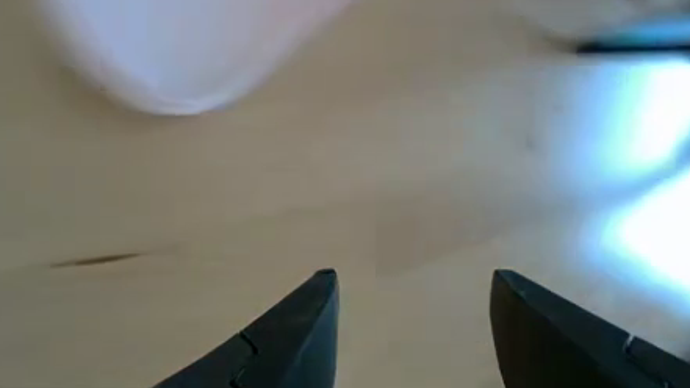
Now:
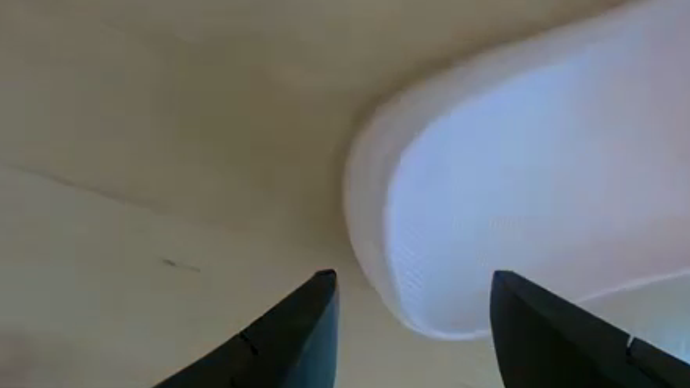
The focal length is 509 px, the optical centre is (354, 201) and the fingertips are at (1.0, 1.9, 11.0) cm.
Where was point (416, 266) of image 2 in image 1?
[138, 56]
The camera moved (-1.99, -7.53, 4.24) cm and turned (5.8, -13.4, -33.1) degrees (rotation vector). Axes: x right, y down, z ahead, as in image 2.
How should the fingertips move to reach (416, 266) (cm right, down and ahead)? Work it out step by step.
Match in image 1: (138, 56)
Lens distortion: small
Without the rotation = (138, 56) rotated by (-5.8, 13.4, 33.1) degrees = (355, 59)
Parallax in y = 59 - 266 = -207 px
Pixels from centre = 59 - 201 = -142 px
Depth = (focal length * move down - pixels from centre * move ahead) / parallax = (509 * (-7.53) - (-142) * 4.24) / (-207) = (-3832.77 - (-602.08)) / (-207) = -3230.69 / (-207) = 15.6 cm
Right of the camera = (x - centre x) * depth / focal length = (416 - 354) * 15.6 / 509 = 1.9 cm
Down from the camera = (y - centre y) * depth / focal length = (266 - 201) * 15.6 / 509 = 2.0 cm
Offset = (right, down, depth) - fingertips = (1.9, 2.0, 15.6) - (1.0, 1.9, 11.0) = (0.9, 0.1, 4.6) cm
Between the fingers? no
